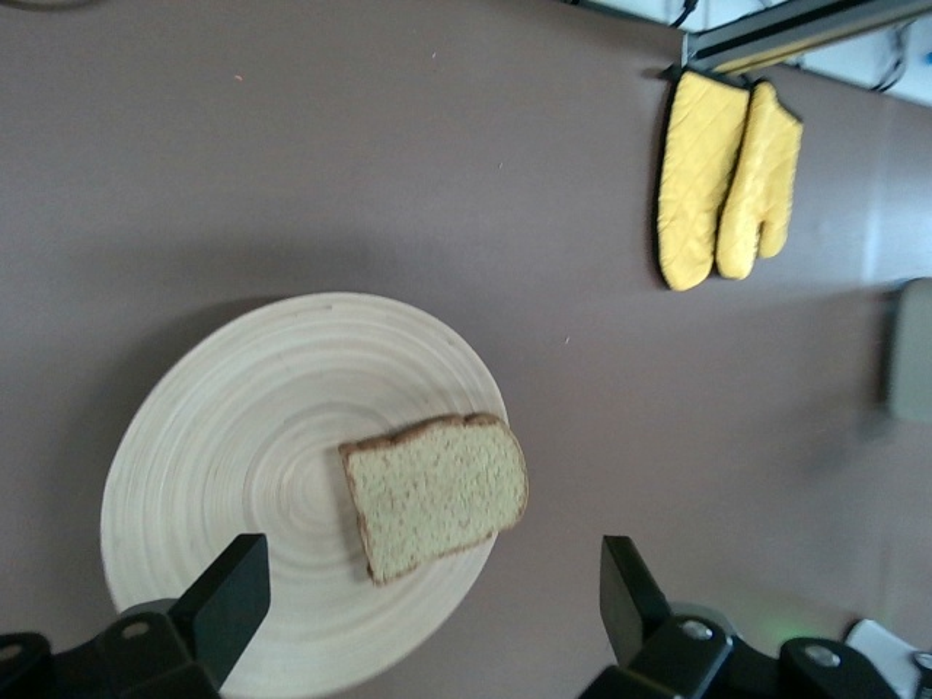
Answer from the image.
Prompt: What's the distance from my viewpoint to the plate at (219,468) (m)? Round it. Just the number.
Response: 0.38

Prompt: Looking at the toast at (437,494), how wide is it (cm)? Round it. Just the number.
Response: 14

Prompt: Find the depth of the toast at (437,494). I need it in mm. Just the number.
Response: 456

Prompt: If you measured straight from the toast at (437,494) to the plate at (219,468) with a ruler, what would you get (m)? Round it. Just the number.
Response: 0.17

